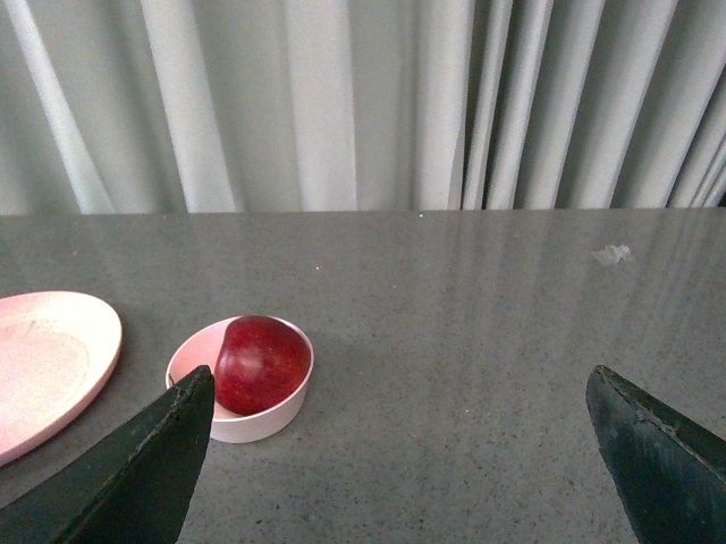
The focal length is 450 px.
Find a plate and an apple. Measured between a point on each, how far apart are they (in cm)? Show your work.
Plate: at (59, 334), depth ≈ 47.2 cm
Apple: at (263, 362), depth ≈ 35.0 cm
Gap across the image ≈ 24.3 cm
Depth gap = 47.2 - 35.0 = 12.2 cm
Total distance = √(gap across the image² + depth gap²) = √(24.3² + 12.2²) = 27.2 cm
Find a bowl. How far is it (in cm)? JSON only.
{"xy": [233, 427], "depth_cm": 34.4}
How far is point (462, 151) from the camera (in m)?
0.673
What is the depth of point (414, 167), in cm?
72.2
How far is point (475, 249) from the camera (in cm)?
63.5
